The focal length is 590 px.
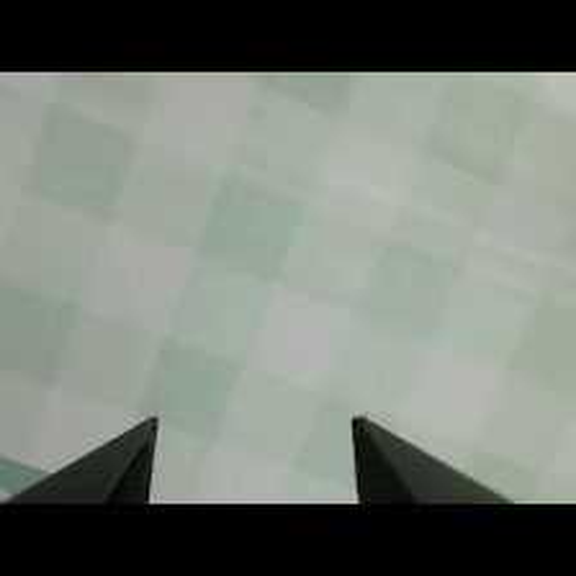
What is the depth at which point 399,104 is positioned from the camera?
10.21 inches

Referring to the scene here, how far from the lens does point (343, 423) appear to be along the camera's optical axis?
27.9 cm

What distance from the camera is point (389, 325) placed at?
27.3 cm

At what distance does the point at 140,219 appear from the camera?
0.258m

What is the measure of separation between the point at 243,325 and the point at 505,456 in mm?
143

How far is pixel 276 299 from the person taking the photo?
26.8 centimetres

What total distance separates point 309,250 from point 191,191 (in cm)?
5.9

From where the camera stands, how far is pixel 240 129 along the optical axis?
0.256 metres

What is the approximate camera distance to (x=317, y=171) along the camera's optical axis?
0.857 ft

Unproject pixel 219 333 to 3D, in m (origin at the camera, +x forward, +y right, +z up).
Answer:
(0.269, -0.014, -0.006)

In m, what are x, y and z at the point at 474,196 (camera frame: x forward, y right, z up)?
(0.267, 0.101, 0.056)

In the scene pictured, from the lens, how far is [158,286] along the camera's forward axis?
10.37 inches

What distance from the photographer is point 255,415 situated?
0.276m

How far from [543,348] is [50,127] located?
0.800ft

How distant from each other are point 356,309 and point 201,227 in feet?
0.261

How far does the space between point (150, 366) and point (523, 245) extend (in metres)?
0.179

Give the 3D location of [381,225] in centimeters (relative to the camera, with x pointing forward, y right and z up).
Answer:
(26.6, 6.0, 4.3)

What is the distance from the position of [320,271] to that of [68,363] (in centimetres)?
12.1
